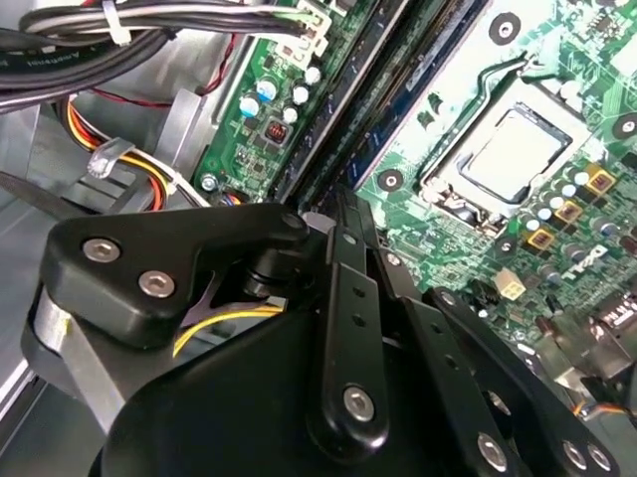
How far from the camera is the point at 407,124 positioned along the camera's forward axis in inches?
6.75

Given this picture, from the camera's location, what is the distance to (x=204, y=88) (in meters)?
0.17

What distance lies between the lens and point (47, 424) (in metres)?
0.17

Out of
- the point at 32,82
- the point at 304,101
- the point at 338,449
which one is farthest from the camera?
the point at 304,101

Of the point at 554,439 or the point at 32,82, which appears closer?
the point at 554,439

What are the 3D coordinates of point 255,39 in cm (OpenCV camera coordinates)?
(-2.4, -7.5, 14.9)

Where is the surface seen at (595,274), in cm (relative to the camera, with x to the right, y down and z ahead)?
(15.6, 2.2, 21.9)

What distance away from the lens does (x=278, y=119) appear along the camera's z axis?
0.16 meters

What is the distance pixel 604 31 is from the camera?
0.498ft

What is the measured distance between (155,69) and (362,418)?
0.555 feet

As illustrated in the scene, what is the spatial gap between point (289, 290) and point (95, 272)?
2.21 inches

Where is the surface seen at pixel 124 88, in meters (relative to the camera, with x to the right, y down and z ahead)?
(-0.086, -0.066, 0.175)

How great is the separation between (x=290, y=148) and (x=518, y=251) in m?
0.13

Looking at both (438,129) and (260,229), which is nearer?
(260,229)

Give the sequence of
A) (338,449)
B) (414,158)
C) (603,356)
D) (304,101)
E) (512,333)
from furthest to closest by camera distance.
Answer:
(512,333)
(603,356)
(414,158)
(304,101)
(338,449)

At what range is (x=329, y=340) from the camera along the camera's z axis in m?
0.07

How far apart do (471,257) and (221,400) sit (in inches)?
7.07

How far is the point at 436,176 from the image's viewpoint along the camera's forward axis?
0.18 meters

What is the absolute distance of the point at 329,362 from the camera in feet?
0.23

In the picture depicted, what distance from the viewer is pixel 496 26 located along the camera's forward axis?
0.492ft

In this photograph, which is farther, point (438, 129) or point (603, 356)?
point (603, 356)

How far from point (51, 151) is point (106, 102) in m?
0.04

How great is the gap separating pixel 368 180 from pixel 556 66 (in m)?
0.09
